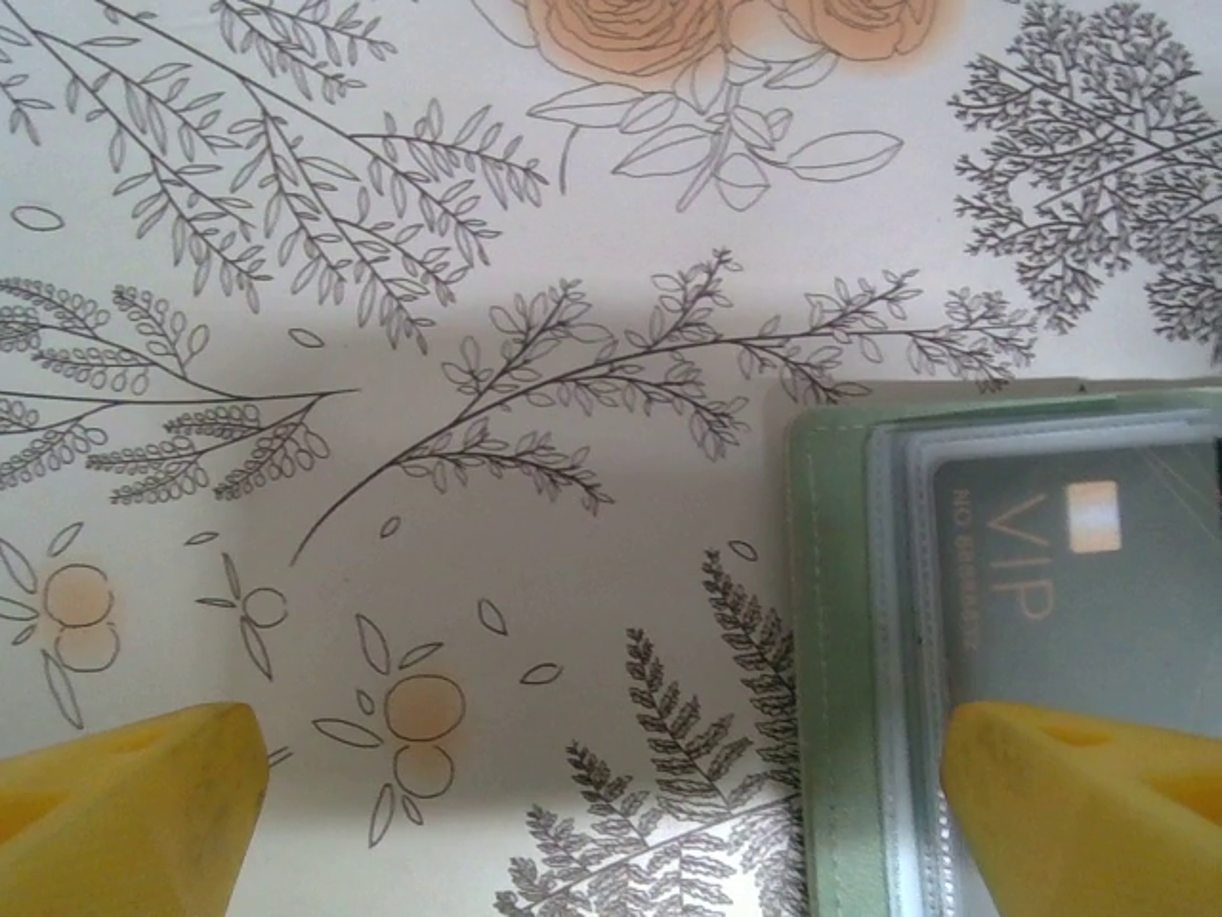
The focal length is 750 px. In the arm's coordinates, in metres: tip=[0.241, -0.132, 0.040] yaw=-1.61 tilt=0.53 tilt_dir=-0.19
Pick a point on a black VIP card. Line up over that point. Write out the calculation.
Black VIP card: pixel (1079, 558)
Where the gripper would land: (615, 681)
Gap right in the image ≈ 0.072 m
Gap up in the image ≈ 0.020 m
Image right, in the arm's axes = (cos(yaw), sin(yaw)) = (cos(-1.61), sin(-1.61)) = (-0.039, -0.999)
Image up, in the arm's axes = (-sin(yaw), cos(yaw)) = (0.999, -0.039)
Move = gap right * image right + gap up * image up = 0.072 * (-0.039, -0.999) + 0.020 * (0.999, -0.039) = (0.017, -0.073) m
Goal = tip + move = (0.241, -0.132) + (0.017, -0.073) = (0.258, -0.205) m
Length of the move = sqrt(0.017^2 + (-0.073)^2) = 0.075 m
Lined up before the move (within 0.02 m)? 0.075 >= 0.02, so no
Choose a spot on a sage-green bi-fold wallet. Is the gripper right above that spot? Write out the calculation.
Sage-green bi-fold wallet: pixel (995, 549)
Where the gripper would land: (615, 681)
Gap right in the image ≈ 0.059 m
Gap up in the image ≈ 0.021 m
Image right, in the arm's axes = (cos(yaw), sin(yaw)) = (cos(-1.61), sin(-1.61)) = (-0.039, -0.999)
Image up, in the arm's axes = (-sin(yaw), cos(yaw)) = (0.999, -0.039)
Move = gap right * image right + gap up * image up = 0.059 * (-0.039, -0.999) + 0.021 * (0.999, -0.039) = (0.019, -0.060) m
Goal = tip + move = (0.241, -0.132) + (0.019, -0.060) = (0.260, -0.192) m
Length of the move = sqrt(0.019^2 + (-0.060)^2) = 0.063 m
Lined up (within 0.02 m)? 0.063 >= 0.02, so no
